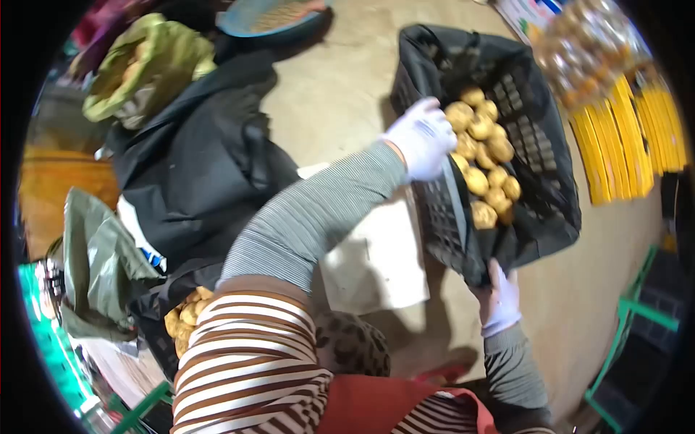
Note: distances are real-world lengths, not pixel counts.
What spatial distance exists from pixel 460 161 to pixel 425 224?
19.9 cm

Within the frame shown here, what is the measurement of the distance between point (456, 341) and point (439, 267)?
0.314 metres

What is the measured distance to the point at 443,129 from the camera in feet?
0.950

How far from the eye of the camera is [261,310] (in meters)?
0.175

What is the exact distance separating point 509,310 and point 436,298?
383 millimetres

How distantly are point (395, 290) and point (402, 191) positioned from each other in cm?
28.9

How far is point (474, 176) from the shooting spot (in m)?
0.523

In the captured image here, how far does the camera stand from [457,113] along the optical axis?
50.9 centimetres

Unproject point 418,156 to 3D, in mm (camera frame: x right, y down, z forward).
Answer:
(88, -89, 288)

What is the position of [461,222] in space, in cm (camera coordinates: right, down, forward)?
(17.1, 0.2, 32.9)

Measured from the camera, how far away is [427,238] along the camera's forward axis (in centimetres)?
58.9

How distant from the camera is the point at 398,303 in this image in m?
0.633

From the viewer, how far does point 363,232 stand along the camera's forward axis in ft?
2.020

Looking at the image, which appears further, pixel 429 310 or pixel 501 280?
pixel 429 310

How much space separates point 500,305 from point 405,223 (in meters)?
0.375

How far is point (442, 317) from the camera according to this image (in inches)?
24.89

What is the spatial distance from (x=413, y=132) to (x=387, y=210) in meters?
0.335

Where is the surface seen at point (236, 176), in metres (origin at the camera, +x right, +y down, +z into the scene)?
(-0.240, -0.090, 0.400)

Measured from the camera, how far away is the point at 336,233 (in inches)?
10.30
